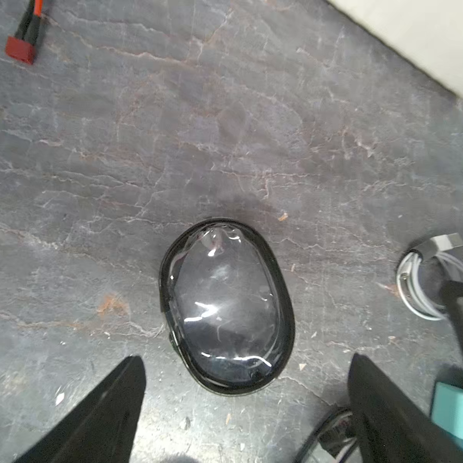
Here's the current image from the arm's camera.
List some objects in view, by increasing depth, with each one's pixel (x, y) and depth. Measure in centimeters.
- red connector: [20, 46], 17.1 cm
- black cable: [325, 435], 19.5 cm

